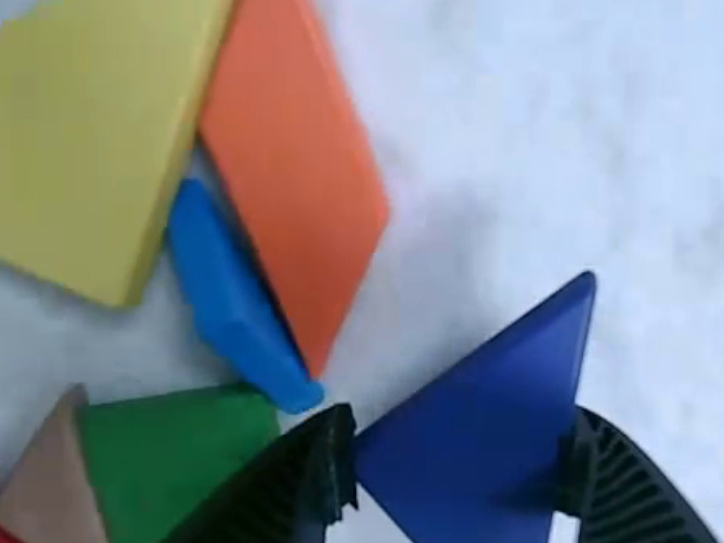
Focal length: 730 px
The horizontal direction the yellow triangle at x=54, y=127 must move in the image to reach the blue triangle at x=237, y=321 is right.
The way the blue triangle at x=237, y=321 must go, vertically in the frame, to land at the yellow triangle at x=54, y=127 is up.
